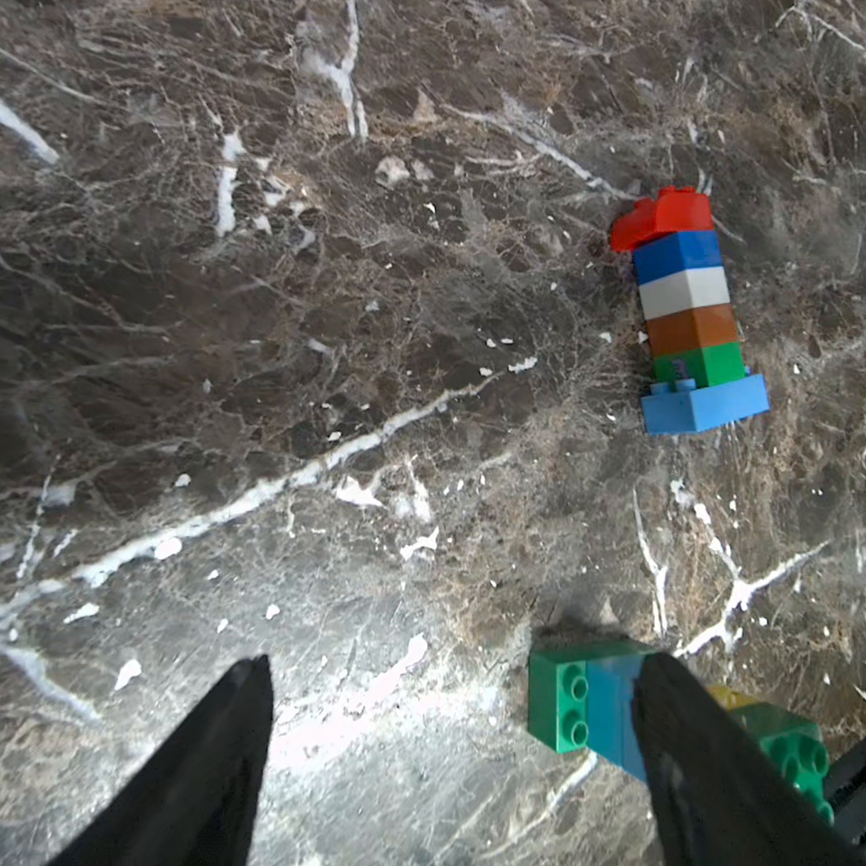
> Suppose a toy car drives from the green brick near (712,367) straight to the photo's left side. Does it have to cross the middle of the photo?
A. no B. yes
B. yes
> Would the NumPy slice img[:, :img.shape[1] // 2] include the blue brick near (684,251)?
A. no B. yes
A. no
> Reading the photo right to left like a line of Arabic text, do you come to the green brick near (712,367) after or before the photo's centre?
A. before B. after
A. before
